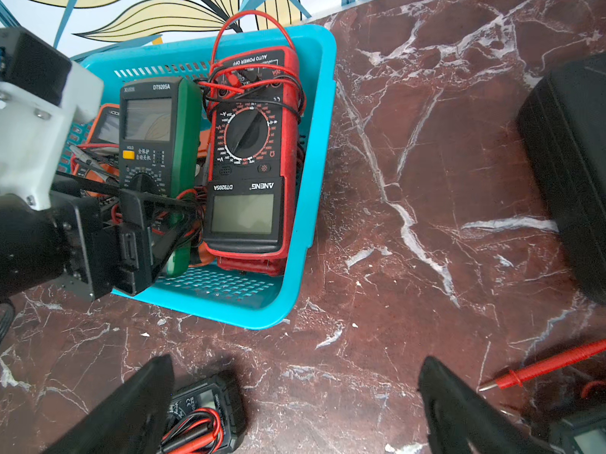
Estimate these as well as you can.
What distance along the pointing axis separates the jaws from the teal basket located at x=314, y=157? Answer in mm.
148 mm
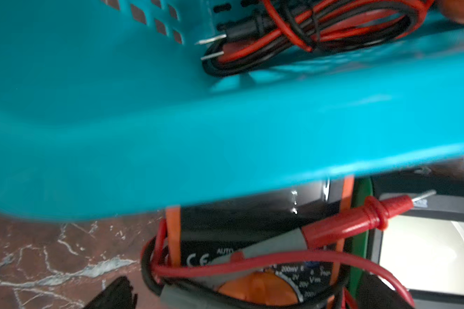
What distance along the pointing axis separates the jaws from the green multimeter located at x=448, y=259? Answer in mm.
20 mm
